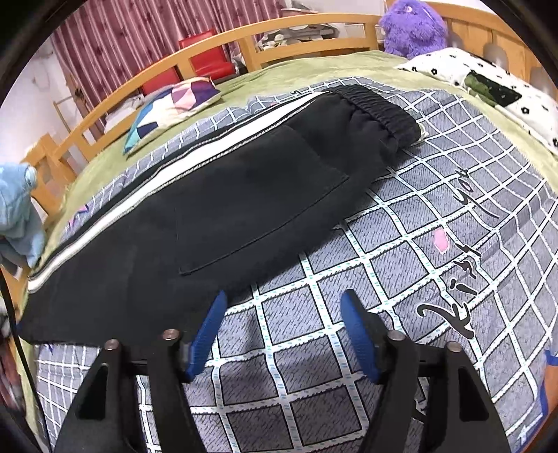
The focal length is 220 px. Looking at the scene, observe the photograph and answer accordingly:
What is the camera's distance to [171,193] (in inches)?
9.87

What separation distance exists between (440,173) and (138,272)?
0.32 meters

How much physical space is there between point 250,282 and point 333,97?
232 mm

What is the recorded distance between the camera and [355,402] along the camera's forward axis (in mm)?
94

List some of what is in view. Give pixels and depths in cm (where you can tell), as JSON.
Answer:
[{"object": "elastic waistband", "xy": [377, 111], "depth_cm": 19.4}, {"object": "pants", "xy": [216, 208], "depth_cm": 20.0}, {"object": "grey checked sheet", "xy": [418, 244], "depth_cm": 14.4}, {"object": "purple plush", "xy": [413, 27]}, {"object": "spotted pillow", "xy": [488, 93]}, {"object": "colourful cushion", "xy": [171, 108], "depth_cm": 50.8}]

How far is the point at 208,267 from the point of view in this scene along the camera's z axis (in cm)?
15.6

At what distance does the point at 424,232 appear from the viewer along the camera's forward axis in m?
0.15

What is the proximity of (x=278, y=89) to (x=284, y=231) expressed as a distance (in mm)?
518

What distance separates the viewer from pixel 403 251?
0.475 ft

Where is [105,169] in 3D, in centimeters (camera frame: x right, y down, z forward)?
(-64.7, -24.5, 55.6)

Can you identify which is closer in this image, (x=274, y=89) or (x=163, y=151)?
(x=163, y=151)

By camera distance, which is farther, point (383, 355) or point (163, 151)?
point (163, 151)

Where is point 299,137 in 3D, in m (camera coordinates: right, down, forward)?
(0.017, -0.111, 0.222)

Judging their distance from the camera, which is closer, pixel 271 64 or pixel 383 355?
pixel 383 355

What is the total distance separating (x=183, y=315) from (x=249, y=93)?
2.014 ft

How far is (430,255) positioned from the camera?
0.444 feet

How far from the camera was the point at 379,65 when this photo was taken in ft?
1.84

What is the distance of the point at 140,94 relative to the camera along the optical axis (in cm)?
134.3
